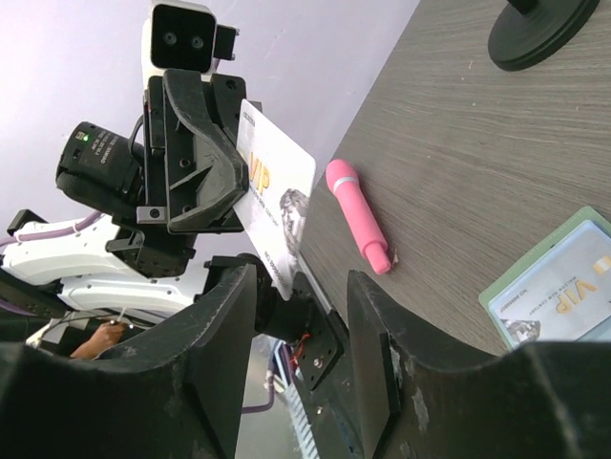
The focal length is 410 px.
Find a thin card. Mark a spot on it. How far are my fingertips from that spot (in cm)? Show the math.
Where the fingertips would meet: pixel (297, 277), depth ≈ 14.9 cm
Thin card: pixel (582, 281), depth ≈ 26.2 cm
Ahead = object depth − fingertip depth = 26.2 − 14.9 = 11.3 cm
Right of the fingertips ≈ 18.0 cm
Down from the fingertips ≈ 1.5 cm
Total distance = √(ahead² + right² + down²) = √(11.3² + 18.0² + 1.5²) = 21.3 cm
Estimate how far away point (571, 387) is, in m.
0.031
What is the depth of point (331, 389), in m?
0.457
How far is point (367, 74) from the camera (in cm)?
74.5
